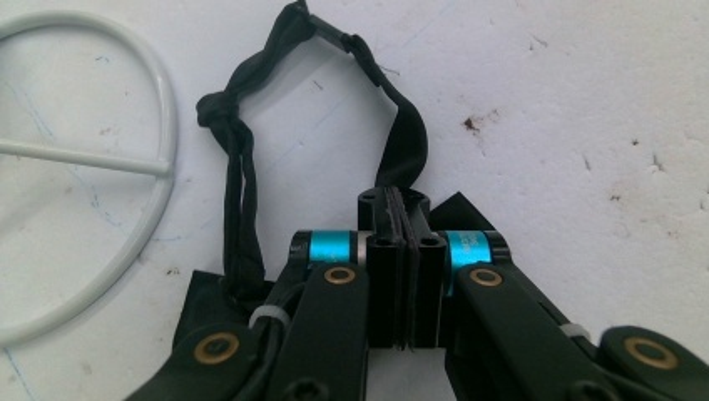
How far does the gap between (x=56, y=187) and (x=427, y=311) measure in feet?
0.47

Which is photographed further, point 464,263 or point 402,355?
point 402,355

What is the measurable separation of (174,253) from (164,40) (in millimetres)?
89

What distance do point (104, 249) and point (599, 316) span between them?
16.1 centimetres

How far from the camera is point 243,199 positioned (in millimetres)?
122

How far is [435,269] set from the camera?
0.248 feet

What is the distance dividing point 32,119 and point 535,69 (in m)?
0.20

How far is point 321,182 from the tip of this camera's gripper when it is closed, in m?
0.03

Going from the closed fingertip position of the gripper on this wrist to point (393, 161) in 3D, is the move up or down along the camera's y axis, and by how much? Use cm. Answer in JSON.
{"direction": "up", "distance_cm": 1.7}

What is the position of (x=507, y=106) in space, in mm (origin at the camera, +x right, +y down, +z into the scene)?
(53, -32, 123)

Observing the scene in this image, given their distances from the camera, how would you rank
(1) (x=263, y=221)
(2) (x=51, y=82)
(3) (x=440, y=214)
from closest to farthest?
(3) (x=440, y=214)
(1) (x=263, y=221)
(2) (x=51, y=82)

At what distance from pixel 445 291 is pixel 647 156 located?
8.8 centimetres

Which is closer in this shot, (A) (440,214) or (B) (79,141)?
(A) (440,214)

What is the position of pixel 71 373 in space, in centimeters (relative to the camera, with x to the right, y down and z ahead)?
(-9.2, 5.7, 11.7)

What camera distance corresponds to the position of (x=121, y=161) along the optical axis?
128 millimetres

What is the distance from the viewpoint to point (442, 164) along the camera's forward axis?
11.9cm

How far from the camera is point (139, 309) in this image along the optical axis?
120 mm

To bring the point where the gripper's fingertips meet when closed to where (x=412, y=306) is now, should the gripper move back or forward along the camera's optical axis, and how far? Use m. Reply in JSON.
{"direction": "back", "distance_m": 0.035}

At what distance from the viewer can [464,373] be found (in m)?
0.07

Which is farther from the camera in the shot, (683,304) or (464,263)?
(683,304)

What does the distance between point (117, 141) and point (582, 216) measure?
6.53 inches

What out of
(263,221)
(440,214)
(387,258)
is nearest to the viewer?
(387,258)

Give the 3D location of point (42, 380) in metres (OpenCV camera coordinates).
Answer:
(-0.101, 0.059, 0.117)

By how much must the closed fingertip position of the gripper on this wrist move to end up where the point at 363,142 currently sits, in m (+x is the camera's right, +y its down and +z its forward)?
(-0.007, -0.026, 0.014)

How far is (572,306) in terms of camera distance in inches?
4.13

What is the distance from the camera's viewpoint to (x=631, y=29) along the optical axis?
125 mm

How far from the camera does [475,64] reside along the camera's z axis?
5.08 inches
